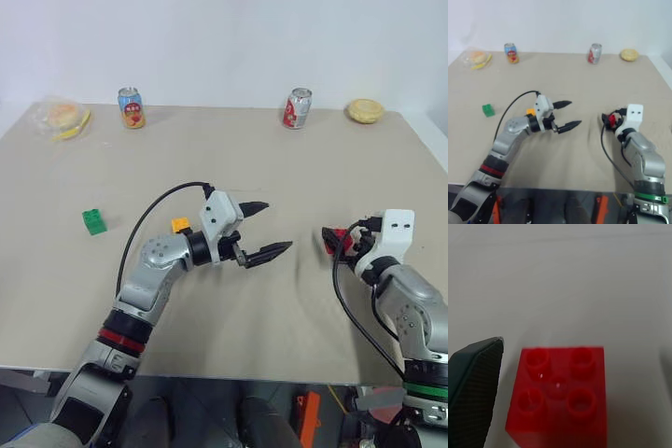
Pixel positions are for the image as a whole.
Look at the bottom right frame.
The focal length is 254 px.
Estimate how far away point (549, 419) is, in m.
0.074
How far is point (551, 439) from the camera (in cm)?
7.6
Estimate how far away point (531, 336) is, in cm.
13.4
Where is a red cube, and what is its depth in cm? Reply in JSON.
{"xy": [561, 400], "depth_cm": 7.7}
